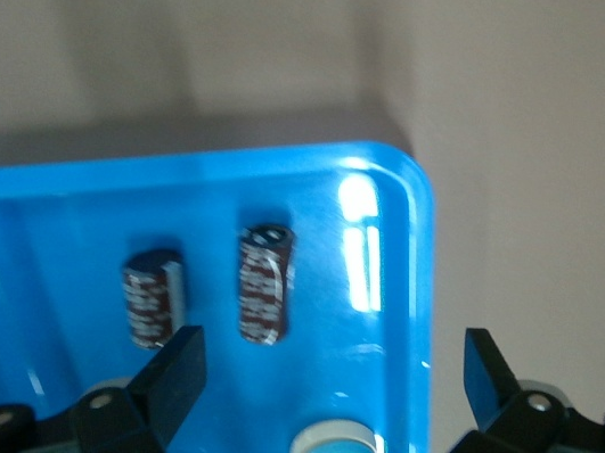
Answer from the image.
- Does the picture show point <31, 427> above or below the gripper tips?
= below
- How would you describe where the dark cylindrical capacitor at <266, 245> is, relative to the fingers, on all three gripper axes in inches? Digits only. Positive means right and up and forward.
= -1.5, 1.0, 2.5
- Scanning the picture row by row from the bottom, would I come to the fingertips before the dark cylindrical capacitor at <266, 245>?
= yes
